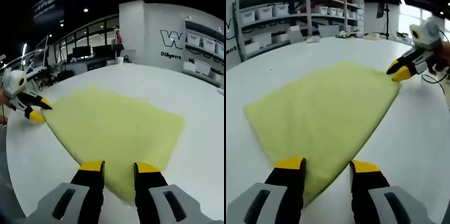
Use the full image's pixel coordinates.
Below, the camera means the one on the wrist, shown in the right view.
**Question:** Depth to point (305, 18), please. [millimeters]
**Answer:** 2253 millimeters

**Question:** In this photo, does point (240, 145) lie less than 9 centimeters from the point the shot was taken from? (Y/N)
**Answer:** N

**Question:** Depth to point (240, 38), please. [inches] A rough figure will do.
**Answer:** 49 inches

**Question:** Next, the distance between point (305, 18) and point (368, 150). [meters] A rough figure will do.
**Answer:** 3.44 meters

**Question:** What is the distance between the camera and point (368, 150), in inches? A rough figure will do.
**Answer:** 5 inches

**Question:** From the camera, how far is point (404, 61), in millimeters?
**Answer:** 253 millimeters

